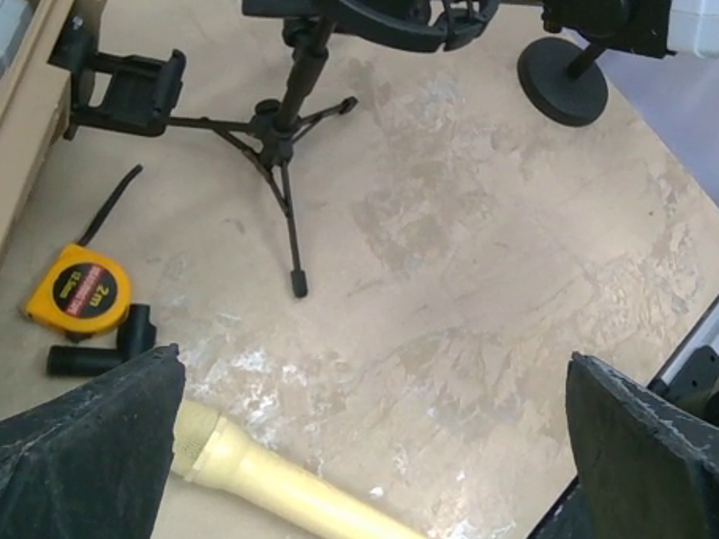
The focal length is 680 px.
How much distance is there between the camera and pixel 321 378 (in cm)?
52.1

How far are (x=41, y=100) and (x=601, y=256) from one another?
1.683ft

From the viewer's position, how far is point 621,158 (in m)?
0.720

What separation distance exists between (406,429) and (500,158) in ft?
0.942

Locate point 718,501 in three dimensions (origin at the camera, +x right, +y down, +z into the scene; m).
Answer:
(0.042, 0.027, 0.076)

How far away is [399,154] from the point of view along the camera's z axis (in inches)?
24.50

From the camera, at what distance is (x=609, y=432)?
114mm

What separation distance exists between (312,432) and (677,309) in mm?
401

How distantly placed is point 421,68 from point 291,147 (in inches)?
8.26

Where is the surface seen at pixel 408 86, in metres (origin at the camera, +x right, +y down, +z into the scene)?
(0.049, -0.179, 0.657)

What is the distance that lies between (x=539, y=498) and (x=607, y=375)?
46.4cm

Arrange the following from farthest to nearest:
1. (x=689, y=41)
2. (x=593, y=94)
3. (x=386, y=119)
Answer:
(x=593, y=94), (x=386, y=119), (x=689, y=41)

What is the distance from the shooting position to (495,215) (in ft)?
2.076

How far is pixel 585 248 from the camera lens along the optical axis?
25.83 inches

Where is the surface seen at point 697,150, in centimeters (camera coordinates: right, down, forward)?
(39.6, -13.8, 76.0)

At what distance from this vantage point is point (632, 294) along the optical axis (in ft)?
2.145

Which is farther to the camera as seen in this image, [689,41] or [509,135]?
[509,135]

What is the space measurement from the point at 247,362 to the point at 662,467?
0.435 metres

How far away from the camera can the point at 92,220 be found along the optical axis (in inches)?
19.88

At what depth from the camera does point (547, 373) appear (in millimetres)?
588

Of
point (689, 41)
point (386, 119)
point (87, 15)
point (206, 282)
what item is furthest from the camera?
point (386, 119)

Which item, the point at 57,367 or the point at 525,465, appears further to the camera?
the point at 525,465

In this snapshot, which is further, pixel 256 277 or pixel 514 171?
pixel 514 171
